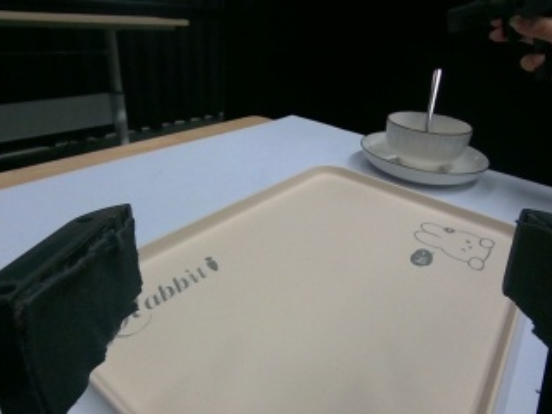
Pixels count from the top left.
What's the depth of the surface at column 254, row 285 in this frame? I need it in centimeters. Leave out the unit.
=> 29.6
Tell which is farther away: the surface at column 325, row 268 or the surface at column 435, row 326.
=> surface at column 325, row 268
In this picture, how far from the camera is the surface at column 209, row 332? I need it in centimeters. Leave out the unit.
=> 25.1
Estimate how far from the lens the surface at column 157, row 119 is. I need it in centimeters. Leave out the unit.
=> 258.5
